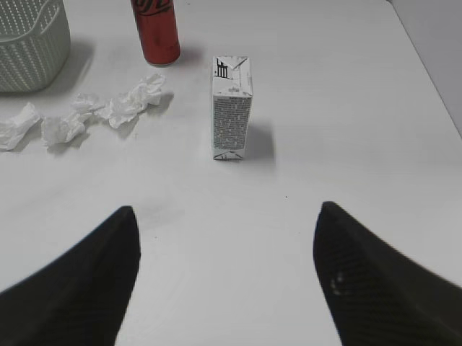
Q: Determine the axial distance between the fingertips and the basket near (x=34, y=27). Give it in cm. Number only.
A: 35.9
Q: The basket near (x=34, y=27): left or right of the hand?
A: left
